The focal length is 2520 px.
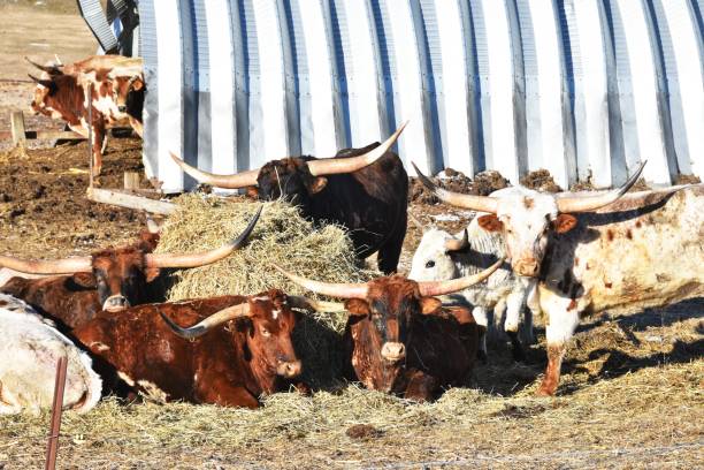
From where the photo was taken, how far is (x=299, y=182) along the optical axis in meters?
20.9

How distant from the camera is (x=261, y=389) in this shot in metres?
16.2

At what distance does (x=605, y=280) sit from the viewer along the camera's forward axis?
58.7ft

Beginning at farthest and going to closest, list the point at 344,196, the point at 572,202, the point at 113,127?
the point at 113,127 > the point at 344,196 > the point at 572,202

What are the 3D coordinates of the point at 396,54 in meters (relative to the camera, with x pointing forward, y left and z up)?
(31.05, -0.55, 2.22)

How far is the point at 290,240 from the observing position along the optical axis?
18.7 m

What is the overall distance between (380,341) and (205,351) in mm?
1139

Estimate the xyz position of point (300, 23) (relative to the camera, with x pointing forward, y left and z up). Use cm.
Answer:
(3089, 63, 259)

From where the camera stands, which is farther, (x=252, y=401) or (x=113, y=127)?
(x=113, y=127)

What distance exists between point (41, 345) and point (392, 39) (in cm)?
1591

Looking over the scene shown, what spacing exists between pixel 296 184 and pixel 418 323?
3629mm

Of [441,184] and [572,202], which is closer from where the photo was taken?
[572,202]

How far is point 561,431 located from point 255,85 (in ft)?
52.7

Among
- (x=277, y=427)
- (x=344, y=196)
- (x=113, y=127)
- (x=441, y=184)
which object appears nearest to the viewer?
(x=277, y=427)

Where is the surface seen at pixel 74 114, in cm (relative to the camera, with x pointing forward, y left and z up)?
(3522, 388, 168)

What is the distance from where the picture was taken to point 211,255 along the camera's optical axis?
1775 cm

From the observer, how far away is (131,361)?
1627 cm

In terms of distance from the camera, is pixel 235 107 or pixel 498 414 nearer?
pixel 498 414

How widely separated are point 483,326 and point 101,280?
123 inches

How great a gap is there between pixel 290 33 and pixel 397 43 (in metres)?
1.36

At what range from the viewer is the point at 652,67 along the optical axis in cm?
3216

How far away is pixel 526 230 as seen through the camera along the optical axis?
17.4 meters

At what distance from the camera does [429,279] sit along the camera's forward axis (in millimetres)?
19562
